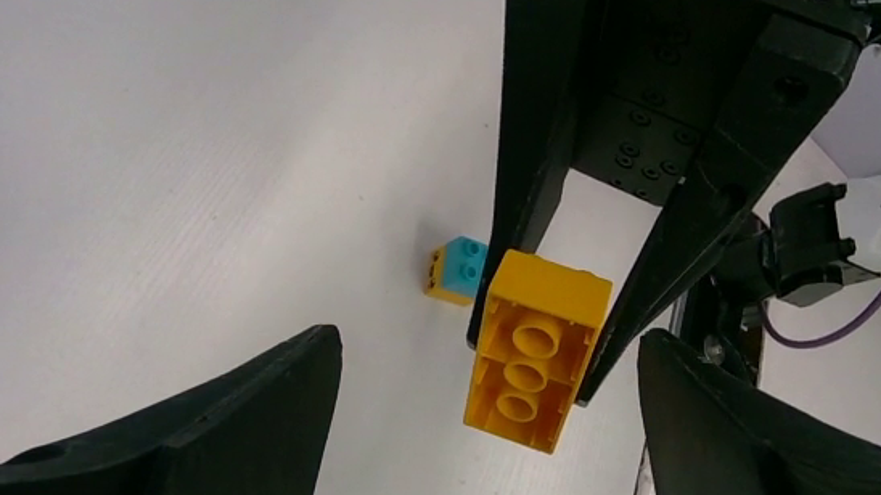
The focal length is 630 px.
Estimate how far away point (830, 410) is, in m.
0.67
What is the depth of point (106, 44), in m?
0.34
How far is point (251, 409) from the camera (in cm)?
10.0
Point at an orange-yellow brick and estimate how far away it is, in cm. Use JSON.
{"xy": [544, 314], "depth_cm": 17.1}
